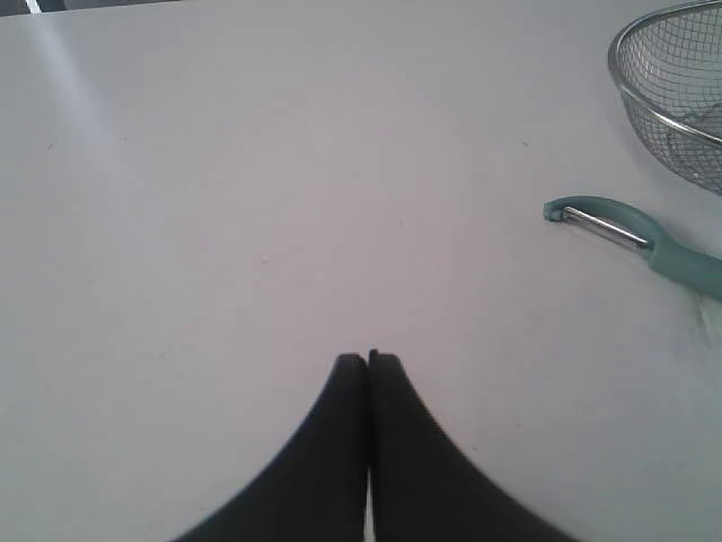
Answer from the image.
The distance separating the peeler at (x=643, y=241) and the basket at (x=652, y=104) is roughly 8cm.
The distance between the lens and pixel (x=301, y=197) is 37cm.
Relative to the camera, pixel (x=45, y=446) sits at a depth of 25cm.
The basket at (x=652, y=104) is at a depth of 31cm.
